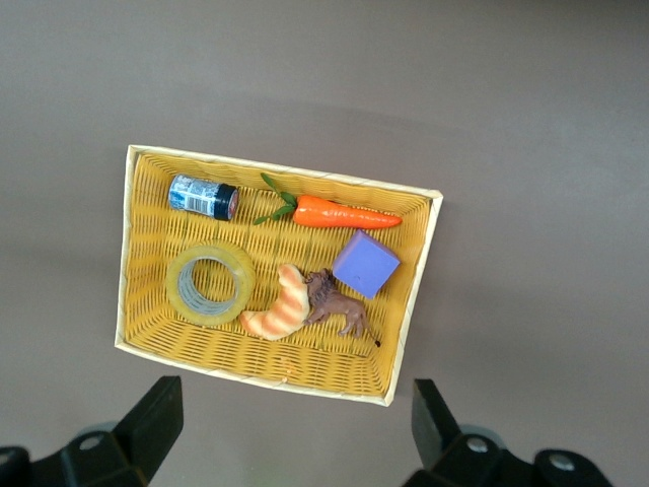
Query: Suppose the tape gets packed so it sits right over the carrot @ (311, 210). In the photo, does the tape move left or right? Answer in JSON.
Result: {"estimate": "right"}
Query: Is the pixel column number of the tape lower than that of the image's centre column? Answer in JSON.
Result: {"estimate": "yes"}
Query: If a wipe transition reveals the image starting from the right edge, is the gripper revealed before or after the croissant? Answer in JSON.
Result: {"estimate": "before"}
